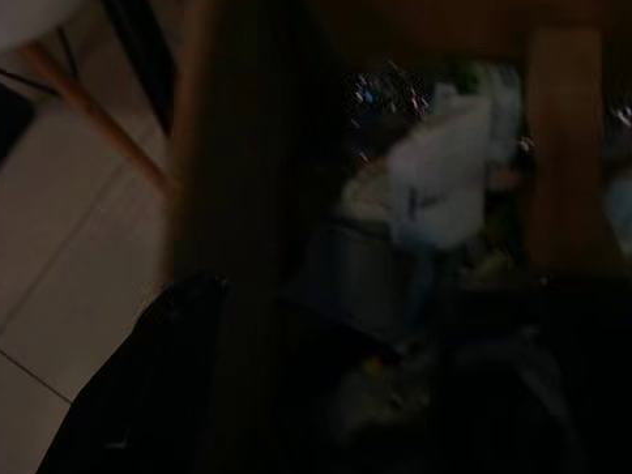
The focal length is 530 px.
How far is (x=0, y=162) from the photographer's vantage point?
2.949 feet

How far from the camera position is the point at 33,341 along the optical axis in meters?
0.829

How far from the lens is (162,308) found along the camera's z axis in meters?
0.092

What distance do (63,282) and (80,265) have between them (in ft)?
0.120

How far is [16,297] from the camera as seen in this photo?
855mm

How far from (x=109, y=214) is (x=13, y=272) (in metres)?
0.177

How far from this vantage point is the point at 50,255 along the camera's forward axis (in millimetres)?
847

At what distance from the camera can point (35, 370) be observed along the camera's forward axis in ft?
2.694

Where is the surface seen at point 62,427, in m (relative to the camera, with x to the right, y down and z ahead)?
(-0.033, 0.025, 0.073)

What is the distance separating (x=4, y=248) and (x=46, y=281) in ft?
0.296

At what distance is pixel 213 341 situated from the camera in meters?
0.096

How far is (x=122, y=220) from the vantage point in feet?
2.752

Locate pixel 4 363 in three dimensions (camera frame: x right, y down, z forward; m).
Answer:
(-0.465, 0.189, 0.831)

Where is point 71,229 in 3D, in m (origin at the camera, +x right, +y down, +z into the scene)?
(-0.377, -0.013, 0.846)

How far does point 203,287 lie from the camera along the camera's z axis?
10.1 cm
